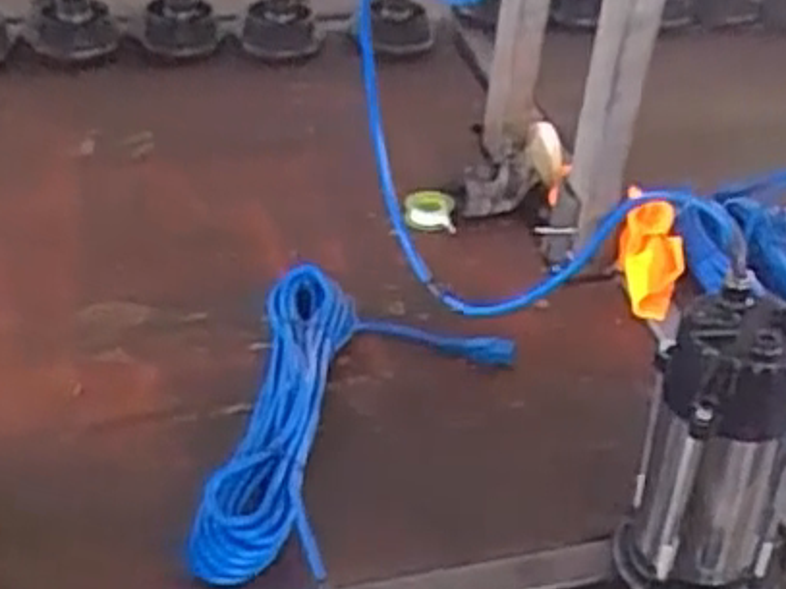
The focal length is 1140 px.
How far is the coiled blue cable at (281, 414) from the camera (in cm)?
94.1
